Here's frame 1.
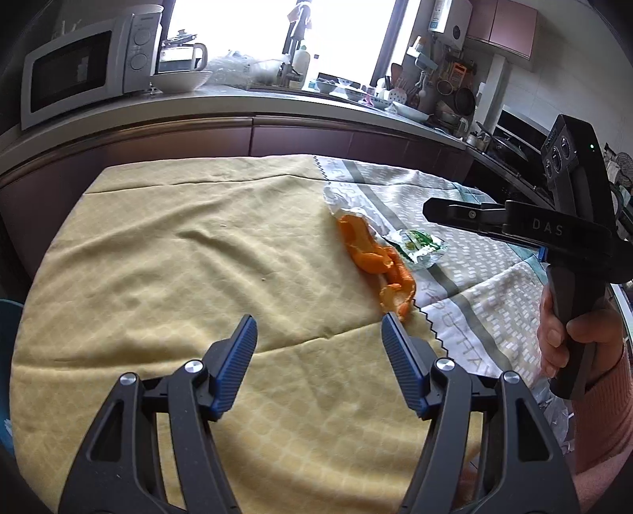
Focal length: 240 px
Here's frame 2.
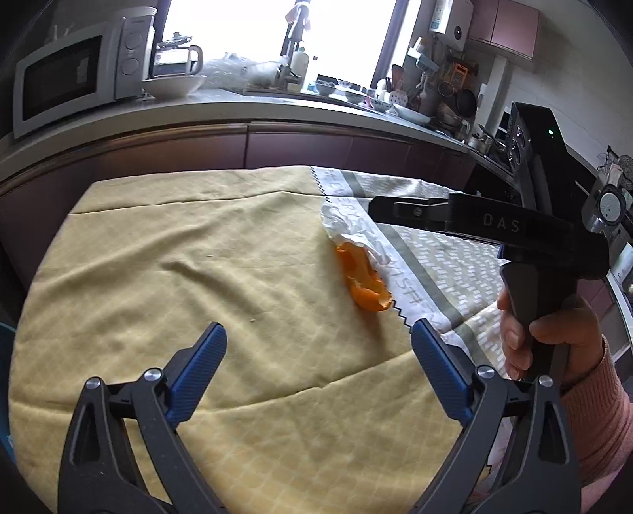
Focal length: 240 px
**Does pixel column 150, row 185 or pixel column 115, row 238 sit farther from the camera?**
pixel column 150, row 185

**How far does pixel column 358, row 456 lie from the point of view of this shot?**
10.9 cm

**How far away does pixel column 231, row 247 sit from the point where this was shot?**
21.2 cm

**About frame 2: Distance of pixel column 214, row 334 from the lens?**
10.3 cm

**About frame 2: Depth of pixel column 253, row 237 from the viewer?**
23.4 cm

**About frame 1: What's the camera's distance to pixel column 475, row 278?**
26.0 cm

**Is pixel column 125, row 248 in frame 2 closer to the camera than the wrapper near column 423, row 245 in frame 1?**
yes

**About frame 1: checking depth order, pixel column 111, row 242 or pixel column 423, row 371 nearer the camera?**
pixel column 423, row 371

